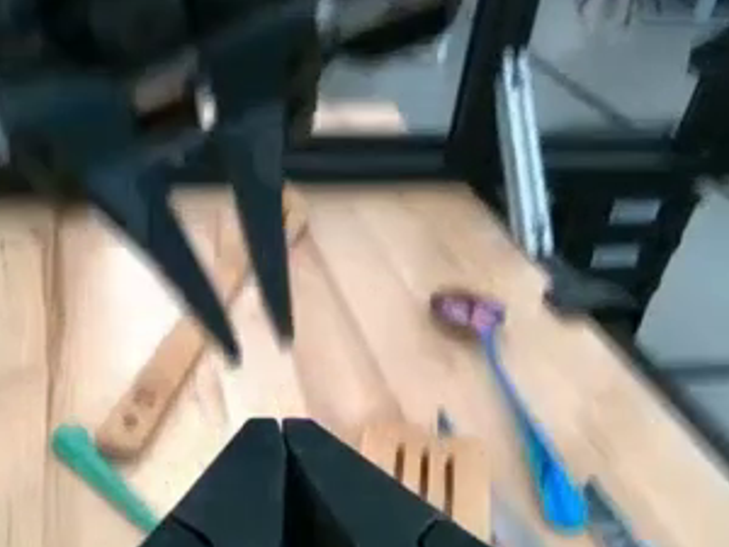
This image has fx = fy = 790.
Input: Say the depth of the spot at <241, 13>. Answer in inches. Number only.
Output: 7.8
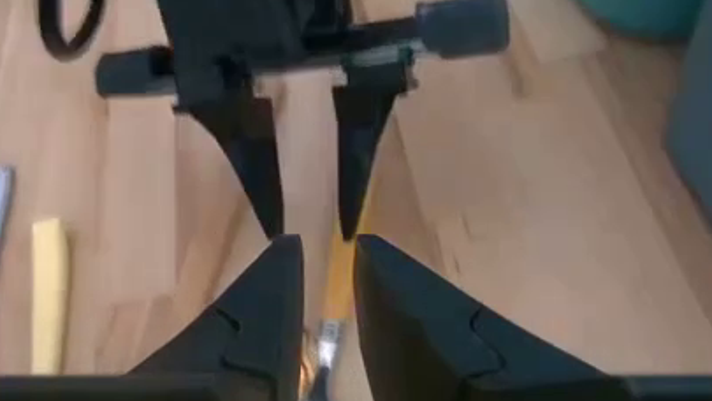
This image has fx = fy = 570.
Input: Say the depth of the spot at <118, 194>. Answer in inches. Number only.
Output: 13.3
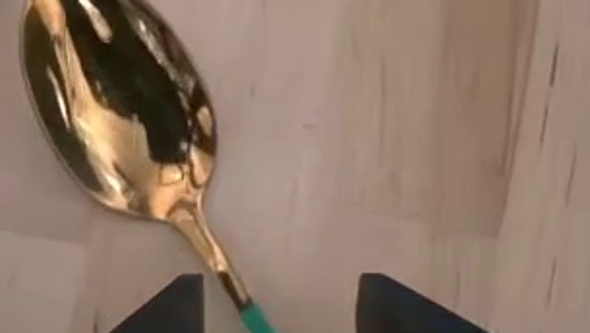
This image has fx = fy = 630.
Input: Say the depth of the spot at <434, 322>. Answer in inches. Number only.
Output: 3.4
